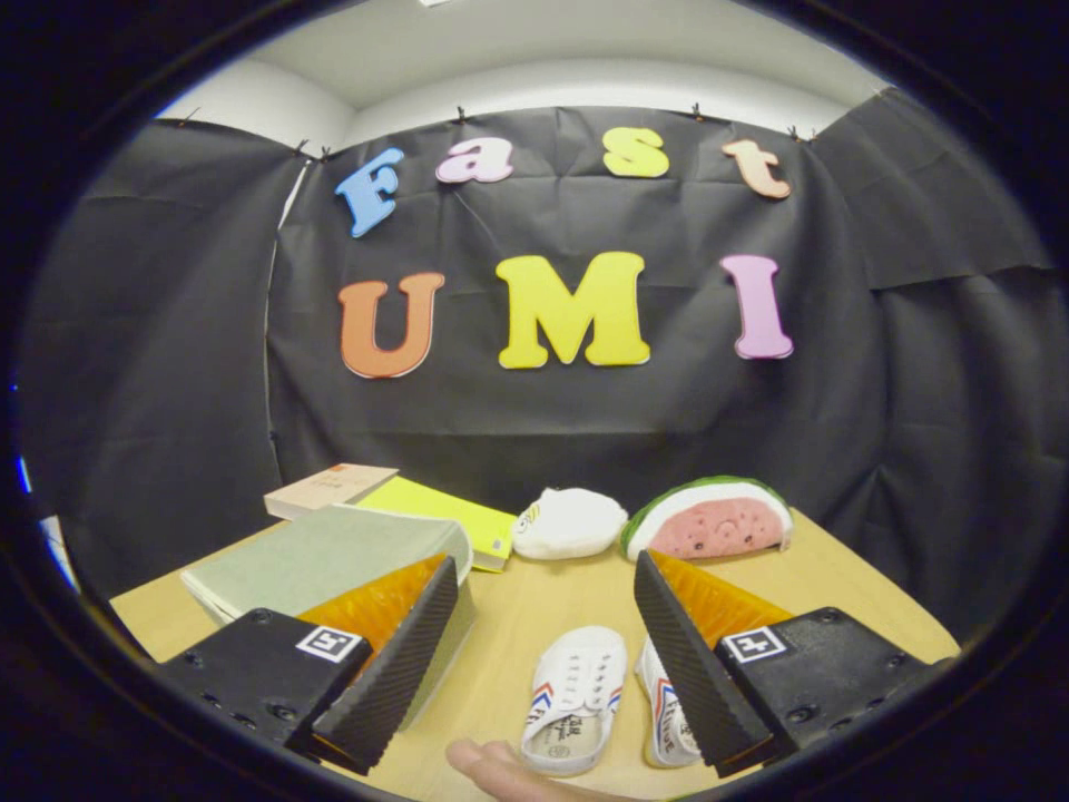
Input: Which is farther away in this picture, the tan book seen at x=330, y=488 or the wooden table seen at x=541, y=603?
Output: the tan book
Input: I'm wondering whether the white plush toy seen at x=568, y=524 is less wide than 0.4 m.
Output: yes
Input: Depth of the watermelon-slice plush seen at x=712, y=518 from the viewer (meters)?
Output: roughly 0.49 m
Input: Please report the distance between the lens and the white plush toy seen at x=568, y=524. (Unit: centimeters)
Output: roughly 53 cm
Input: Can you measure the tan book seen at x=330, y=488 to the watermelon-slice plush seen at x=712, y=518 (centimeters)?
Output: roughly 64 cm
